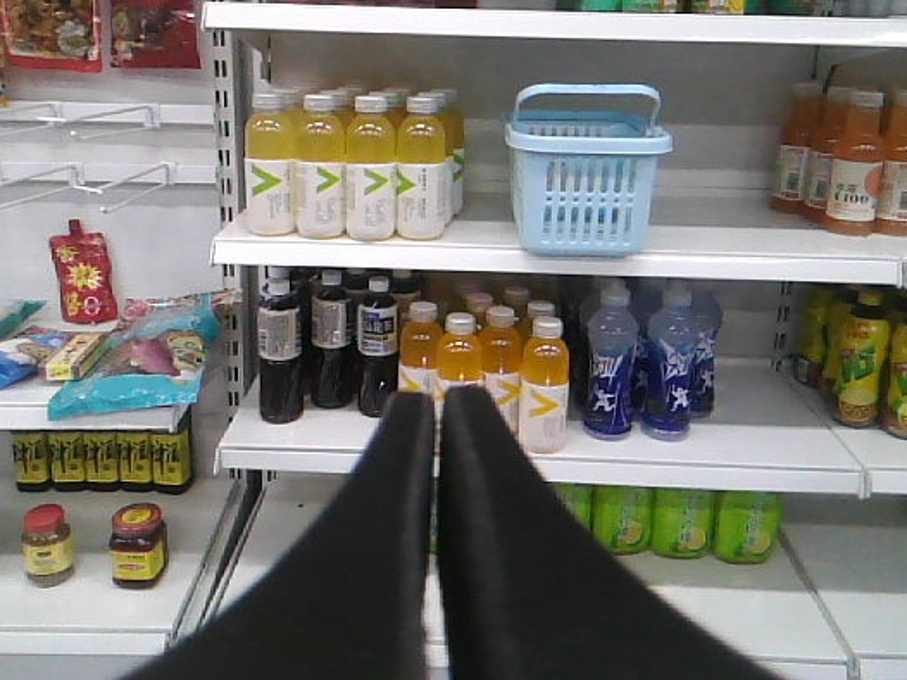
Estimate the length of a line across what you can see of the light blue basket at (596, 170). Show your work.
True span ≈ 17.1 cm
Edges: (512, 170), (656, 170)
Apparent span = 656 - 512 = 144 px
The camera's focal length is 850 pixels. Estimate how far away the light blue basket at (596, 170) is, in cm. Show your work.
Depth = focal length × true span / apparent span = 850 × 17.1 / 144 = 100.9 cm
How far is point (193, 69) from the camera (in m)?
1.375
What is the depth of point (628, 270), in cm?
108.4
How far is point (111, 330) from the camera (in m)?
1.402
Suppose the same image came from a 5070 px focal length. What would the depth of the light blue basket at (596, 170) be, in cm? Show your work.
Depth = focal length × true span / apparent span = 5070 × 17.1 / 144 = 602.1 cm
